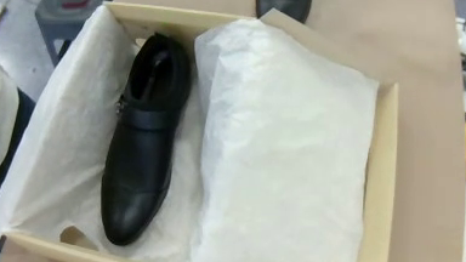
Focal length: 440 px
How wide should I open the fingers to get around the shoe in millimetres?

73

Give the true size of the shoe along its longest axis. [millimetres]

275

